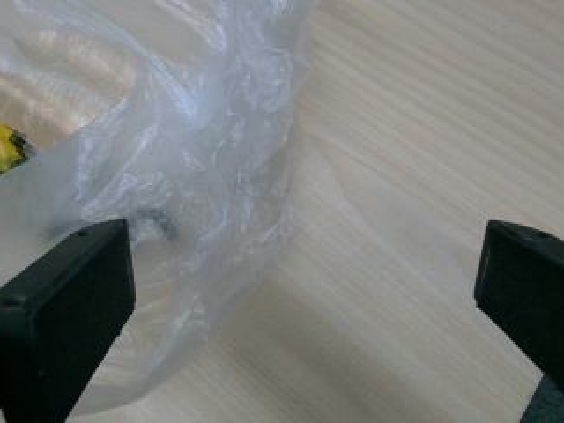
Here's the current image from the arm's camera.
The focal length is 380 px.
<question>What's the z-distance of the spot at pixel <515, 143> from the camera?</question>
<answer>Close to 20 cm.</answer>
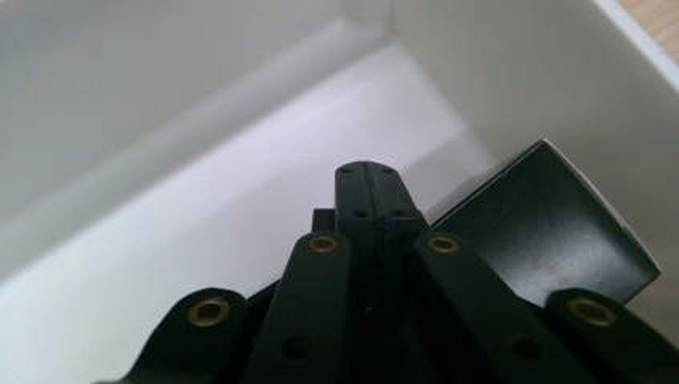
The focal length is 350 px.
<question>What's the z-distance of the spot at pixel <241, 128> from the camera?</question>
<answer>Close to 16 cm.</answer>
